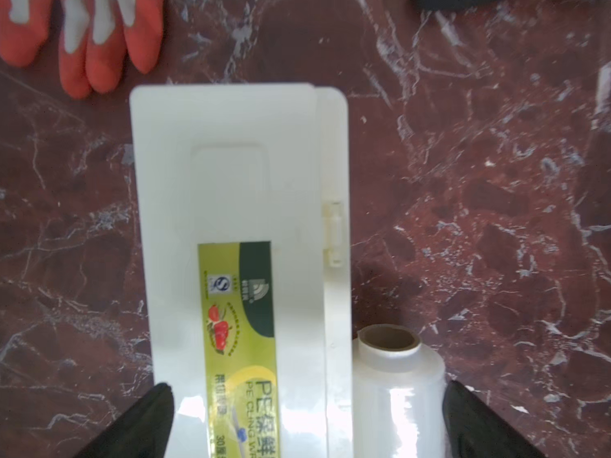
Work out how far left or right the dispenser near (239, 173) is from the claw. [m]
It comes to 0.03 meters left.

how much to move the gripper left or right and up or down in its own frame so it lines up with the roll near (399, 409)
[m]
Go 0.05 meters right and 0.06 meters down.

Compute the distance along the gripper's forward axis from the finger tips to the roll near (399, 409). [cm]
3 centimeters forward.

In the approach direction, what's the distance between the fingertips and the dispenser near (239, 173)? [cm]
About 5 centimeters along the axis.

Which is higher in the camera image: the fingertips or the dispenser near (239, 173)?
The dispenser near (239, 173) is higher in the camera image.

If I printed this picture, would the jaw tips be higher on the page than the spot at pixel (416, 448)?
Yes.

